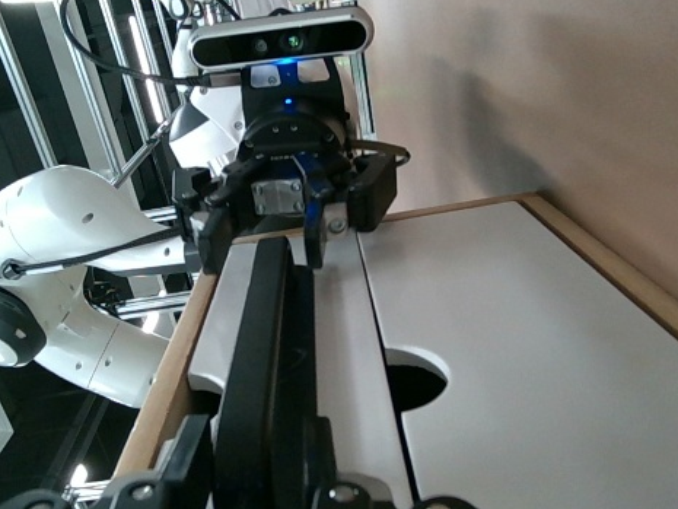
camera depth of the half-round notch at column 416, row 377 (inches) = 9
